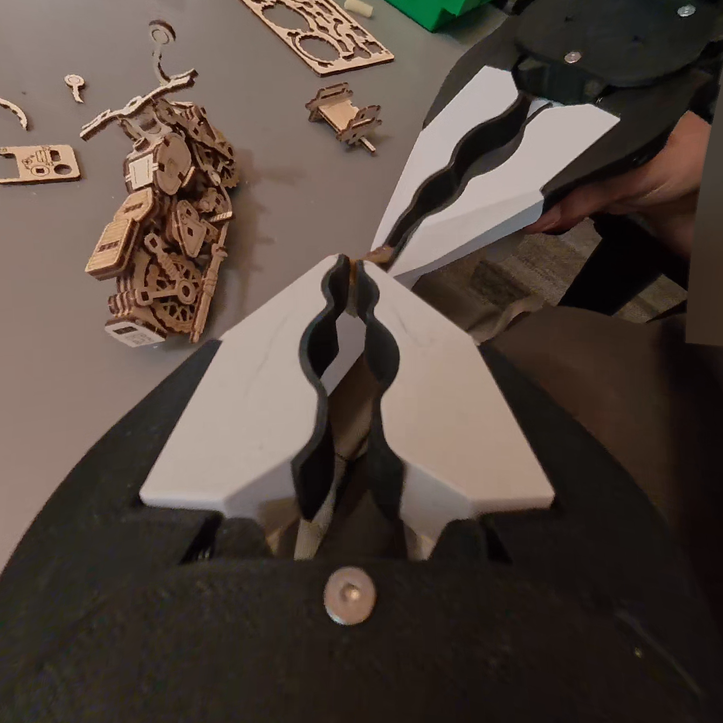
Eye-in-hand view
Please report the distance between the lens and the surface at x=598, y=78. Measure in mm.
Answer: 151 mm
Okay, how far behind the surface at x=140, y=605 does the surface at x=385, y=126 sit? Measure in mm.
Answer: 244 mm
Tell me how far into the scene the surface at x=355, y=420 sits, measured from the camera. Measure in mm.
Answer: 203 mm
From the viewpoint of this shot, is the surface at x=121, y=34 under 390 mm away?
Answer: yes
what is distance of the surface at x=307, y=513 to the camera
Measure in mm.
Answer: 79 mm
